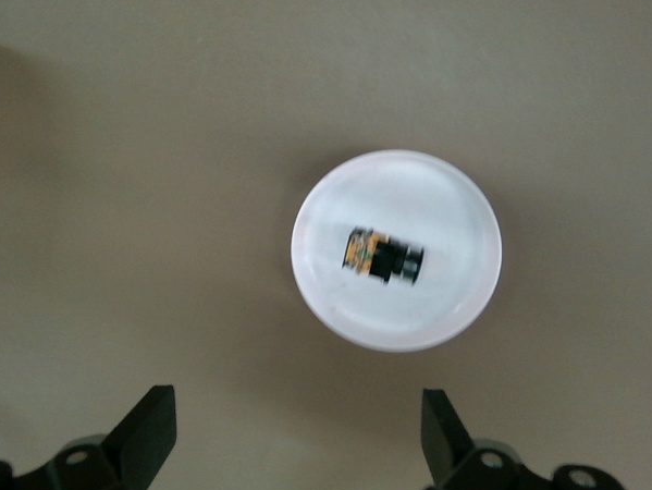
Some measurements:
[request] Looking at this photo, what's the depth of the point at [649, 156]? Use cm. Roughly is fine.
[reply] roughly 33 cm
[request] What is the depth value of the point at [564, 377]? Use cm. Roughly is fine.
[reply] roughly 39 cm
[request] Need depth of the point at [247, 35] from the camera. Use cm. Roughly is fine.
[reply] roughly 36 cm
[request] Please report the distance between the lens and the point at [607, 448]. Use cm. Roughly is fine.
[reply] roughly 40 cm
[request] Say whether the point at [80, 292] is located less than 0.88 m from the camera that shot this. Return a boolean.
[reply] true
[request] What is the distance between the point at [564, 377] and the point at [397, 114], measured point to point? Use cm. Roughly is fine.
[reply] roughly 29 cm
